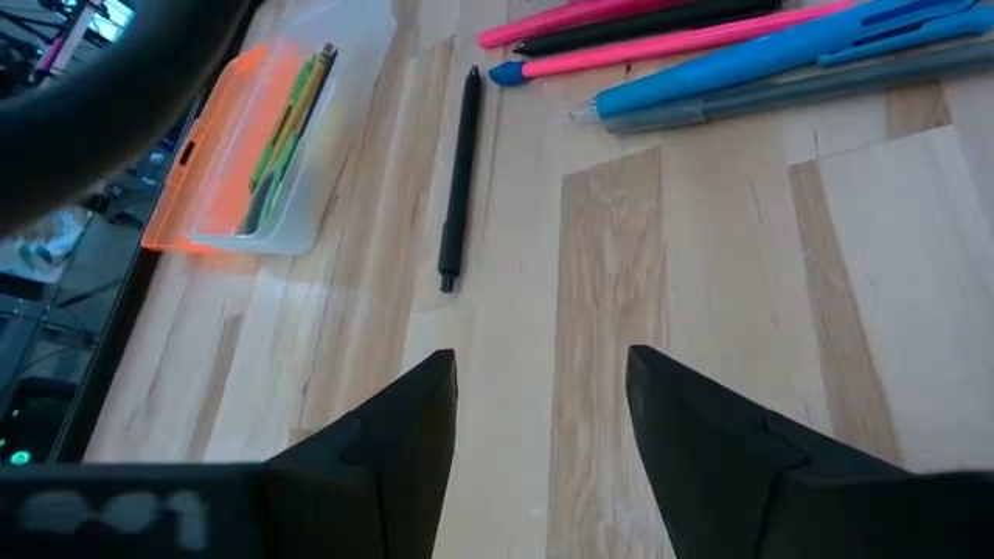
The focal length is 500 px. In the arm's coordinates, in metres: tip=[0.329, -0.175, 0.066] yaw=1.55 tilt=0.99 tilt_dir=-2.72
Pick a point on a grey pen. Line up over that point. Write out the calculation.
Grey pen: at (768, 95)
Going straight down, the gripper lands at: (658, 438)
Error right in the image ≈ 0.062 m
Error up in the image ≈ 0.112 m
Image right, in the arm's axes = (cos(yaw), sin(yaw)) = (cos(1.55), sin(1.55)) = (0.021, 1.000)
Image up, in the arm's axes = (-sin(yaw), cos(yaw)) = (-1.000, 0.021)
Move = error right × image right + error up × image up = 0.062 × (0.021, 1.000) + 0.112 × (-1.000, 0.021) = (-0.111, 0.064) m
Target = tip + move = (0.329, -0.175) + (-0.111, 0.064) = (0.218, -0.111) m
Distance to move = √((-0.111)² + 0.064²) = 0.128 m
Lined up before the move (within 0.02 m)? 0.128 ≥ 0.02, so no
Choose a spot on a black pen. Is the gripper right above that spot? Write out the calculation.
Black pen: at (454, 230)
Going straight down, the gripper lands at: (658, 438)
Error right in the image ≈ -0.086 m
Error up in the image ≈ 0.113 m
Image right, in the arm's axes = (cos(yaw), sin(yaw)) = (cos(1.55), sin(1.55)) = (0.021, 1.000)
Image up, in the arm's axes = (-sin(yaw), cos(yaw)) = (-1.000, 0.021)
Move = error right × image right + error up × image up = -0.086 × (0.021, 1.000) + 0.113 × (-1.000, 0.021) = (-0.115, -0.084) m
Target = tip + move = (0.329, -0.175) + (-0.115, -0.084) = (0.214, -0.259) m
Distance to move = √((-0.115)² + (-0.084)²) = 0.142 m
Lined up (within 0.02 m)? 0.142 ≥ 0.02, so no
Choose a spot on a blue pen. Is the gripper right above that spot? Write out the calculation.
Blue pen: at (886, 25)
Going straight down, the gripper lands at: (658, 438)
Error right in the image ≈ 0.099 m
Error up in the image ≈ 0.116 m
Image right, in the arm's axes = (cos(yaw), sin(yaw)) = (cos(1.55), sin(1.55)) = (0.021, 1.000)
Image up, in the arm's axes = (-sin(yaw), cos(yaw)) = (-1.000, 0.021)
Move = error right × image right + error up × image up = 0.099 × (0.021, 1.000) + 0.116 × (-1.000, 0.021) = (-0.114, 0.101) m
Target = tip + move = (0.329, -0.175) + (-0.114, 0.101) = (0.215, -0.074) m
Distance to move = √((-0.114)² + 0.101²) = 0.152 m
Lined up (within 0.02 m)? 0.152 ≥ 0.02, so no
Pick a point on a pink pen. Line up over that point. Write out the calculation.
Pink pen: at (508, 75)
Going straight down, the gripper lands at: (658, 438)
Error right in the image ≈ -0.047 m
Error up in the image ≈ 0.195 m
Image right, in the arm's axes = (cos(yaw), sin(yaw)) = (cos(1.55), sin(1.55)) = (0.021, 1.000)
Image up, in the arm's axes = (-sin(yaw), cos(yaw)) = (-1.000, 0.021)
Move = error right × image right + error up × image up = -0.047 × (0.021, 1.000) + 0.195 × (-1.000, 0.021) = (-0.196, -0.043) m
Target = tip + move = (0.329, -0.175) + (-0.196, -0.043) = (0.133, -0.218) m
Distance to move = √((-0.196)² + (-0.043)²) = 0.201 m
Lined up before the move (within 0.02 m)? 0.201 ≥ 0.02, so no
